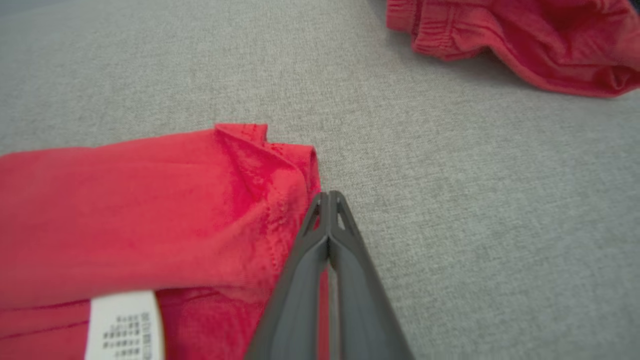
Compute the depth of the point at 234,58 in camera coordinates.
(A) 159mm (B) 714mm (C) 337mm
Answer: A
Compute the depth of the point at 403,347 in camera coordinates.
(A) 50mm (B) 24mm
Answer: A
Compute the depth of the point at 567,22 in camera coordinates.
(A) 316mm (B) 193mm (C) 117mm
Answer: C
Compute the depth of the point at 525,25 in camera coordinates.
(A) 120mm (B) 74mm
Answer: A
